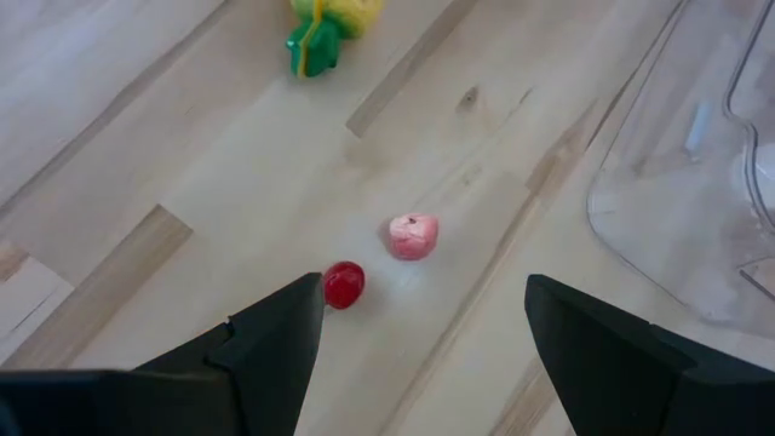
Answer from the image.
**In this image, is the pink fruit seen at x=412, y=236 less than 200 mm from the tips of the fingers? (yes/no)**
yes

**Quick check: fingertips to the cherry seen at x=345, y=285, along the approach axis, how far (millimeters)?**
80

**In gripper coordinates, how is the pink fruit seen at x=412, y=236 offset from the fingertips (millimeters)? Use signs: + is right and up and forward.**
1, -23, 96

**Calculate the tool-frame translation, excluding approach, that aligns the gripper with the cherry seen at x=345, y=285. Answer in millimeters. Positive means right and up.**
-33, -43

